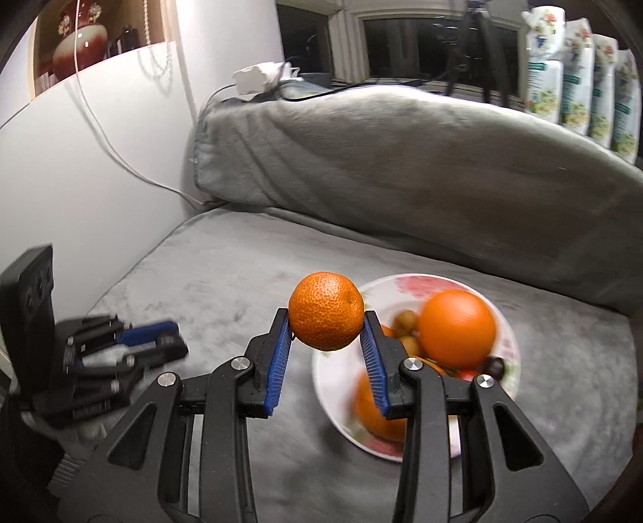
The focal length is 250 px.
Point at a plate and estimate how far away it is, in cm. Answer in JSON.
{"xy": [336, 371], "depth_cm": 18.7}
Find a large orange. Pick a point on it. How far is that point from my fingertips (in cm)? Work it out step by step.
Where the fingertips would meet: at (325, 321), depth ≈ 12.9 cm
Large orange: at (324, 305), depth ≈ 10.3 cm
Forward = object depth - fingertip depth = 10.3 - 12.9 = -2.6 cm
Right of the fingertips ≈ 0.0 cm
Down from the fingertips ≈ -1.4 cm
Total distance = √(forward² + right² + down²) = √((-2.6)² + 0.0² + (-1.4)²) = 3.0 cm
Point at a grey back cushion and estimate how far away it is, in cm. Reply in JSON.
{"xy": [505, 193], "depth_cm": 19.9}
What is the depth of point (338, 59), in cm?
78.2
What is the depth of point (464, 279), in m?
0.265
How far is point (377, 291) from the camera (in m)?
0.240
